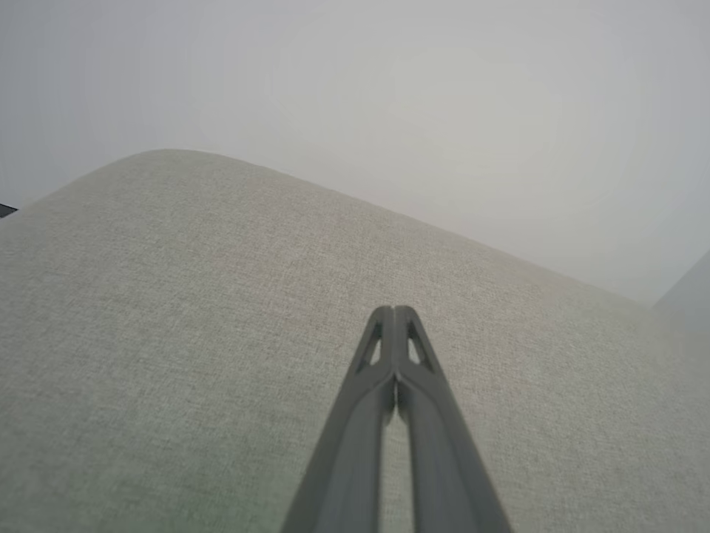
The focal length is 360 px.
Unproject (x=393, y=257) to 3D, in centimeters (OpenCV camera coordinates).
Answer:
(3.6, -0.8, 34.1)

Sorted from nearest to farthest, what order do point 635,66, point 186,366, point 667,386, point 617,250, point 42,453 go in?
point 42,453, point 186,366, point 667,386, point 635,66, point 617,250

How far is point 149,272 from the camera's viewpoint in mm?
262

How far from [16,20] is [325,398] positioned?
0.768 m

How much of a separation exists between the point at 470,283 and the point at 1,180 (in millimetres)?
910

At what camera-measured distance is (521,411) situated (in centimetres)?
23.5

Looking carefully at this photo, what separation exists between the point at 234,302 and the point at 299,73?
43.3cm

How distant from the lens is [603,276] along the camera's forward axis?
665mm

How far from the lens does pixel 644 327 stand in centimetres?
37.5

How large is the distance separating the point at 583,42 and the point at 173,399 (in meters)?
0.629

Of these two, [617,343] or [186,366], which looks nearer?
[186,366]

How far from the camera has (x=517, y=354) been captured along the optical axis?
0.907 ft

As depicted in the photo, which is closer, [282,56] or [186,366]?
[186,366]

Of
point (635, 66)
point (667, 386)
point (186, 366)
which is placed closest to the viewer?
point (186, 366)

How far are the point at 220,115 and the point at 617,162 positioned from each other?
658 millimetres

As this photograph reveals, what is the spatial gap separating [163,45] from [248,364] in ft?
1.850

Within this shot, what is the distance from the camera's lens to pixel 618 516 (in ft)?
0.648

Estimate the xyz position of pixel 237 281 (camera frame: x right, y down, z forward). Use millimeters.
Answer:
(-84, 10, 271)

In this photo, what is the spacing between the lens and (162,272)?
0.867ft

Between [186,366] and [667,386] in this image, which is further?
[667,386]

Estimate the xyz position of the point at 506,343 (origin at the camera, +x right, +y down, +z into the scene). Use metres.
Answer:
(0.121, 0.062, 0.281)

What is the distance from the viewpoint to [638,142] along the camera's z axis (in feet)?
1.718

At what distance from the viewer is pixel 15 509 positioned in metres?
0.151
